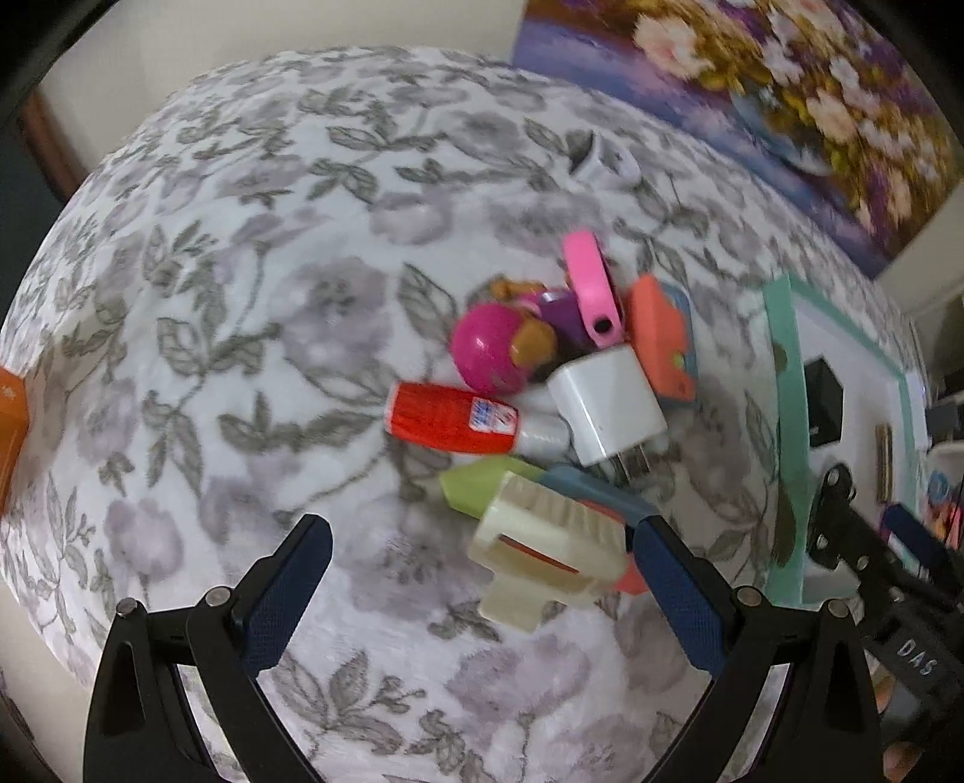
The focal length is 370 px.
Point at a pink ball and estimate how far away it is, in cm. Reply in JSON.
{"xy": [483, 335], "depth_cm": 14.0}
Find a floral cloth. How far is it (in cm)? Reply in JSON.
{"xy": [282, 249], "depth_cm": 17.2}
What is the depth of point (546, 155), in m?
0.220
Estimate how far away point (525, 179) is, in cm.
20.9
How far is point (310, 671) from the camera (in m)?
0.126
